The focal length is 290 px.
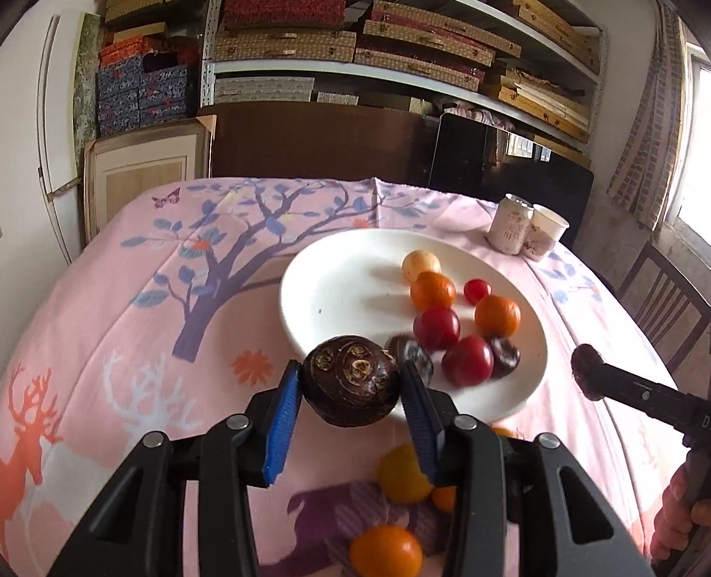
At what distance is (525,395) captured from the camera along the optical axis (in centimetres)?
17.8

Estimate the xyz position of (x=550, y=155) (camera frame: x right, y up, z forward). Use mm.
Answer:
(914, 629, 1022)

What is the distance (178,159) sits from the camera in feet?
2.838

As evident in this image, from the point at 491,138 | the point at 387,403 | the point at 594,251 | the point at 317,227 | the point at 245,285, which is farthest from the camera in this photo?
the point at 594,251

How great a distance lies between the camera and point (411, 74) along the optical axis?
2.916 ft

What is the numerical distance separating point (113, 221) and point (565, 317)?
0.700 m

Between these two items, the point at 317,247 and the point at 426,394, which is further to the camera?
the point at 317,247

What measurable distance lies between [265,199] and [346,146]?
0.717 meters

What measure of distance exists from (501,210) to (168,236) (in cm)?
50.2

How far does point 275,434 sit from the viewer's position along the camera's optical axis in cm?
7.5

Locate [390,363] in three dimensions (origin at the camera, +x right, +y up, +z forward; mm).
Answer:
(14, -31, 115)

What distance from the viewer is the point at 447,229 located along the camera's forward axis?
1.510ft

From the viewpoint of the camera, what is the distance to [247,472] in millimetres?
59

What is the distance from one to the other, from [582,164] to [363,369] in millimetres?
1728

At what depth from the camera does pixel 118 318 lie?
0.682 ft

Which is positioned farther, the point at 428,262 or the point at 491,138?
the point at 491,138

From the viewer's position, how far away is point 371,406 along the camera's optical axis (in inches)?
4.09
